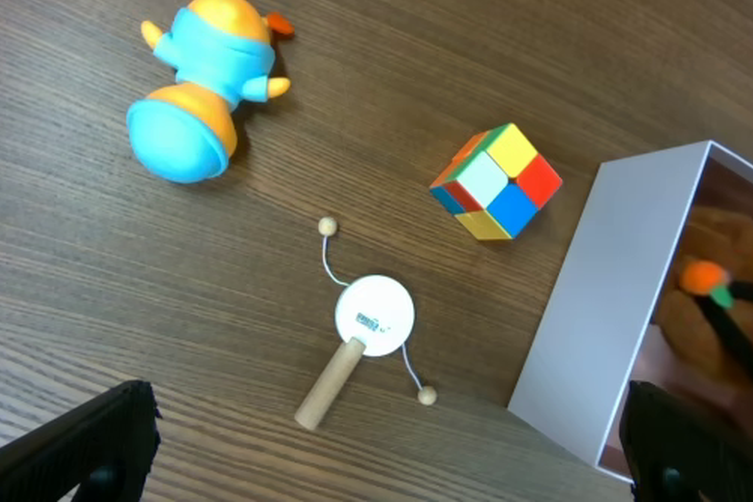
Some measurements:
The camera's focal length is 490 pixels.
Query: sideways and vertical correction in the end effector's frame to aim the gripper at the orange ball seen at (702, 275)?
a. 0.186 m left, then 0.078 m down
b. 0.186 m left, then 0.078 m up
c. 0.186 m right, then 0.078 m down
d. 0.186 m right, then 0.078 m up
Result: c
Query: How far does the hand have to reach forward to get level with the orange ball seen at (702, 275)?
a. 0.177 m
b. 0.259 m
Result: a
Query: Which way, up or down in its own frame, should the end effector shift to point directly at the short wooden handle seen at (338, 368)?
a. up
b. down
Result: b
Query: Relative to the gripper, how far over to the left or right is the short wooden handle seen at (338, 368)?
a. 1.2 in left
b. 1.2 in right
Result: a
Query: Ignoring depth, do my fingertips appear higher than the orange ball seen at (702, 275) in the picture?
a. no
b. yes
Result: a
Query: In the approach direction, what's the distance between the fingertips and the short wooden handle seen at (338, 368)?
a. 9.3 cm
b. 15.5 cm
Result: b
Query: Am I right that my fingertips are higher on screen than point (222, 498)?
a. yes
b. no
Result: a
